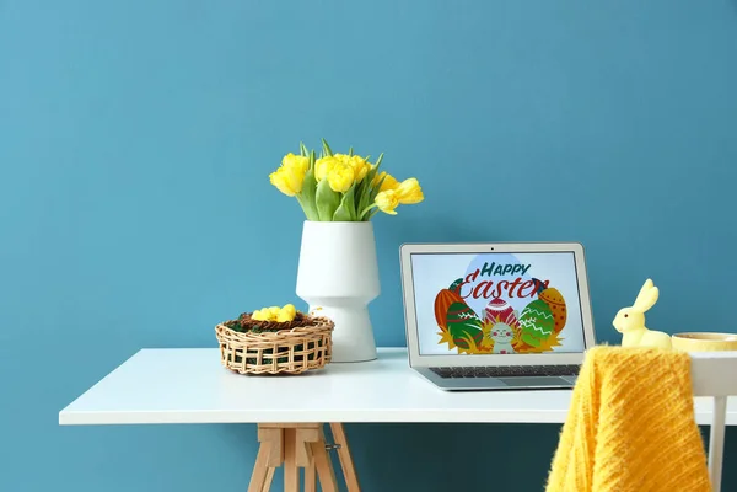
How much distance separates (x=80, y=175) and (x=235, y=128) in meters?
0.31

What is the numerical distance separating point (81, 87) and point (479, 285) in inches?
33.5

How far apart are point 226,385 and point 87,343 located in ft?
1.73

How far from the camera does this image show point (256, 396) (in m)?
1.30

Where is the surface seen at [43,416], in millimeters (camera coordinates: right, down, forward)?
(-635, 333, 1808)

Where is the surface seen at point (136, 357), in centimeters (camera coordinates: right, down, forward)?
(-42, 20, 167)

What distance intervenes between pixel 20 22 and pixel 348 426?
1000 mm

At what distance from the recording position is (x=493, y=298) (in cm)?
158

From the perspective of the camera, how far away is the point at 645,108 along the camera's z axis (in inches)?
70.2

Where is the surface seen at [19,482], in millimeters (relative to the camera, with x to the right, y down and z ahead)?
(-685, 464, 1812)

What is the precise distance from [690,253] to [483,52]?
561 mm

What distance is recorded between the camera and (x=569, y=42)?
1775mm

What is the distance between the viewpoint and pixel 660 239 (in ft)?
5.89

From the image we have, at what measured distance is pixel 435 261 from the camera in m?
1.59

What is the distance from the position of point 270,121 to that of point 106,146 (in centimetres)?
32

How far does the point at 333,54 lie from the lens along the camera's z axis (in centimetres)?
177

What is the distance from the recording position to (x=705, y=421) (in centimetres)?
117

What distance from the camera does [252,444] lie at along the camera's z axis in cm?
180

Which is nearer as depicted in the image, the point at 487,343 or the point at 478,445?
the point at 487,343
